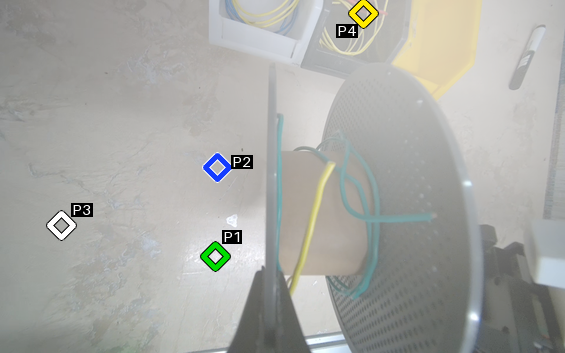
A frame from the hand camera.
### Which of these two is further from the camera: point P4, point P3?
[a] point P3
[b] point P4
b

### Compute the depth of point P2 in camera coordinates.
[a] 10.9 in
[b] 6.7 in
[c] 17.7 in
a

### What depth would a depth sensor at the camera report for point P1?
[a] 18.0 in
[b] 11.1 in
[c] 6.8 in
b

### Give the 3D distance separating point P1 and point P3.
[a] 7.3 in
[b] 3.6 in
a

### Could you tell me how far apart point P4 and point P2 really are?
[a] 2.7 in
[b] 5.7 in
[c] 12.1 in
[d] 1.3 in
c

